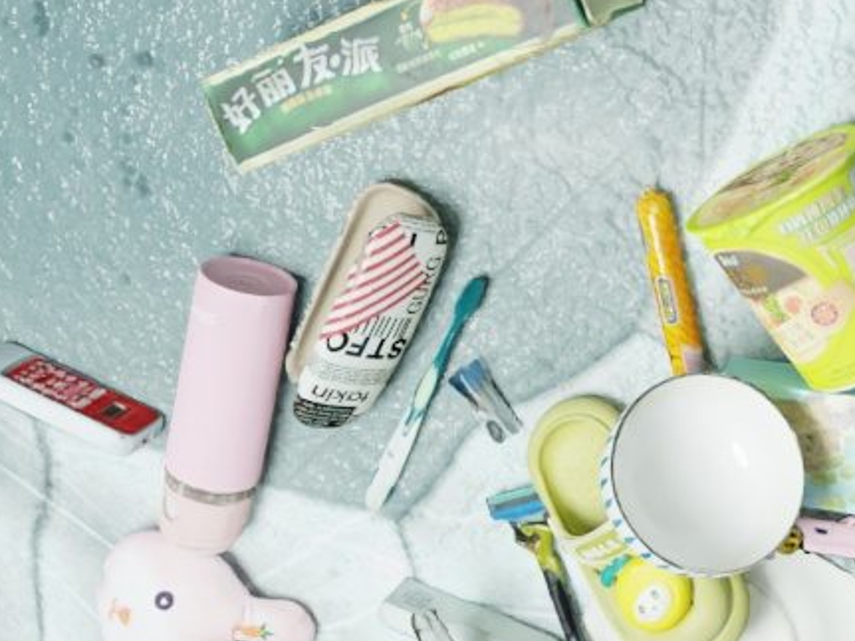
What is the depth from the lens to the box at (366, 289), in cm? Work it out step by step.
Opposite edges: (418, 192), (312, 428)
Physical span across the line of sight ≈ 16.5 cm
Span in pixels = sqrt((418 - 312)^2 + (428 - 192)^2) = 259 px
Focal length ≈ 1820 px
Depth = focal length * physical span / span in pixels = 1820 * 16.5 / 259 = 115.9 cm
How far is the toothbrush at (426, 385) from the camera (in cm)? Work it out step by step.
Opposite edges: (479, 275), (370, 511)
Physical span across the line of sight ≈ 17.0 cm
Span in pixels = sqrt((479 - 370)^2 + (511 - 275)^2) = 260 px
Depth = focal length * physical span / span in pixels = 1820 * 17.0 / 260 = 119.0 cm
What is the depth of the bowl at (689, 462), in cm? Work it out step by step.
Opposite edges: (600, 474), (805, 474)
Physical span across the line of sight ≈ 11.8 cm
Span in pixels = 805 - 600 = 205 px
Depth = focal length * physical span / span in pixels = 1820 * 11.8 / 205 = 104.8 cm
